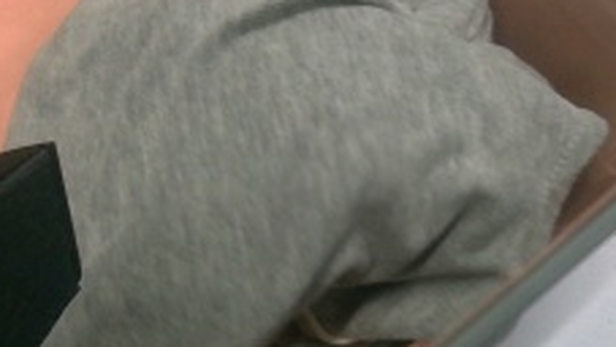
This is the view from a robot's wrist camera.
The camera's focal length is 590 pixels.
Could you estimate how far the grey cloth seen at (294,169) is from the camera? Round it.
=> 11 cm
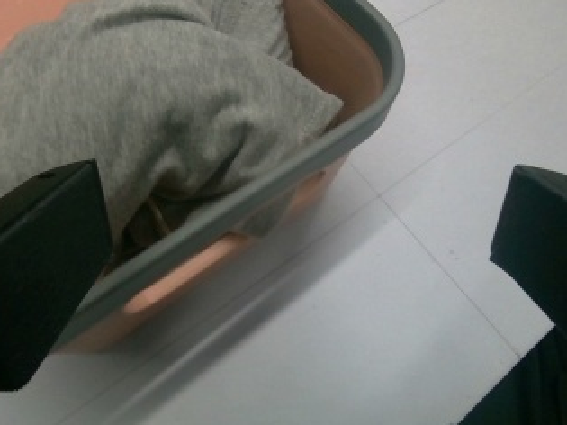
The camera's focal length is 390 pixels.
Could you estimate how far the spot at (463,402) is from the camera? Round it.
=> 18 cm
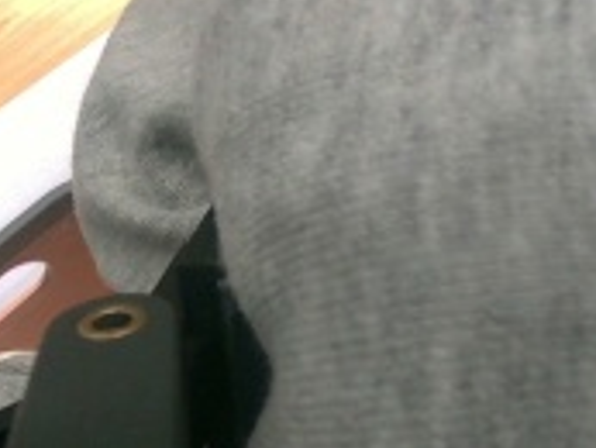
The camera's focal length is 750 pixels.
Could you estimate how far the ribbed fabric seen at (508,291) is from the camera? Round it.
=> 7 cm
